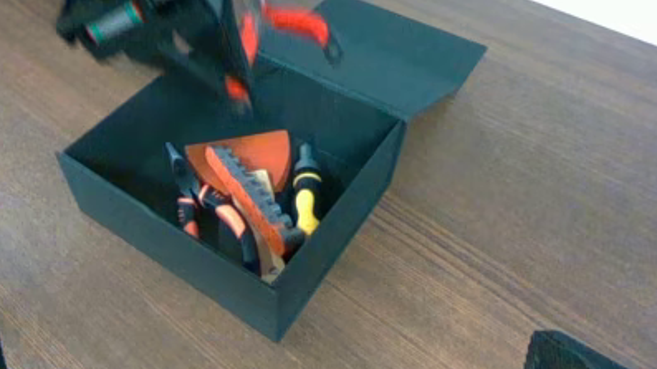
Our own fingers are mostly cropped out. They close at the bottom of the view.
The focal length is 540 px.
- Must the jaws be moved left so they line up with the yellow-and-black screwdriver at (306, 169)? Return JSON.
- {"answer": false}
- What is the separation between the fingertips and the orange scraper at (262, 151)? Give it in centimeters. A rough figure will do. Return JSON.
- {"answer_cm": 40}
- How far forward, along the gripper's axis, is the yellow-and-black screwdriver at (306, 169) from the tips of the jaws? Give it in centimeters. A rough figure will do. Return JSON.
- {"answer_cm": 35}
